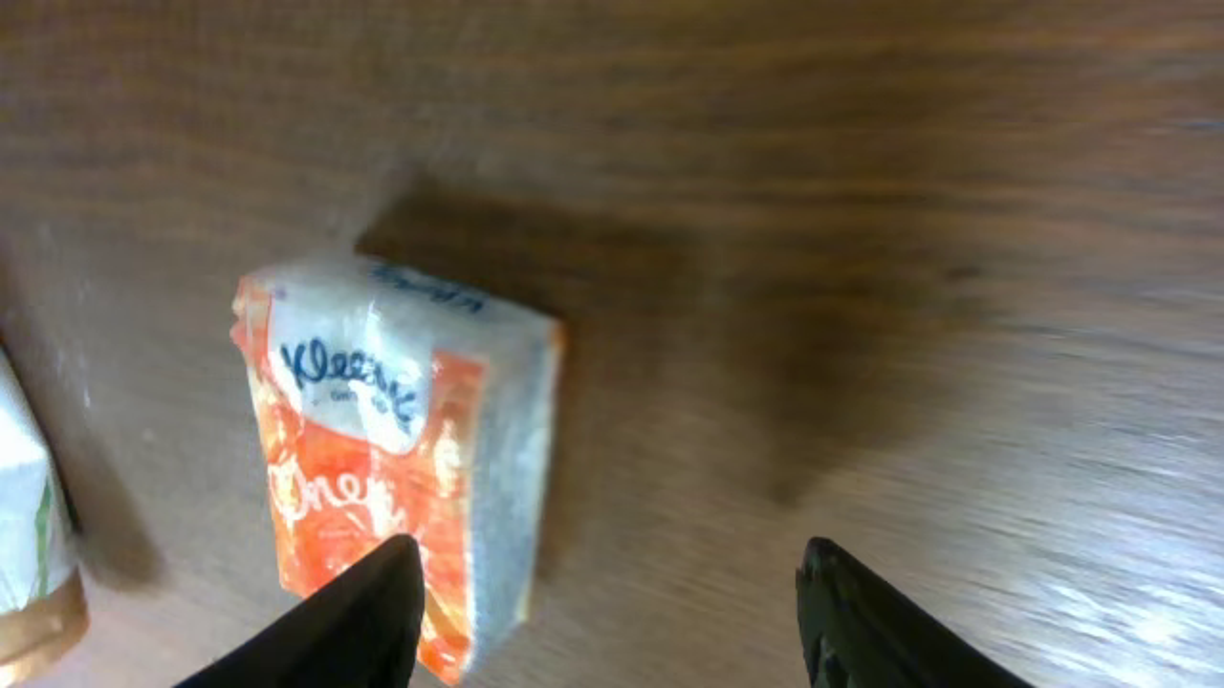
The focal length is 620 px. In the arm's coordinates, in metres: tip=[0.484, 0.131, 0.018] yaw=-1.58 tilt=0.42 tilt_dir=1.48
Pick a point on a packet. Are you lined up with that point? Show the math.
Packet: at (402, 365)
Where the gripper would land: (660, 482)
Error right in the image ≈ -0.034 m
Error up in the image ≈ 0.028 m
Image right, in the arm's axes = (cos(yaw), sin(yaw)) = (cos(-1.58), sin(-1.58)) = (-0.009, -1.000)
Image up, in the arm's axes = (-sin(yaw), cos(yaw)) = (1.000, -0.009)
Move = error right × image right + error up × image up = -0.034 × (-0.009, -1.000) + 0.028 × (1.000, -0.009) = (0.028, 0.034) m
Goal = tip + move = (0.484, 0.131) + (0.028, 0.034) = (0.512, 0.165) m
Distance to move = √(0.028² + 0.034²) = 0.044 m
Lined up (within 0.02 m)? 0.044 ≥ 0.02, so no
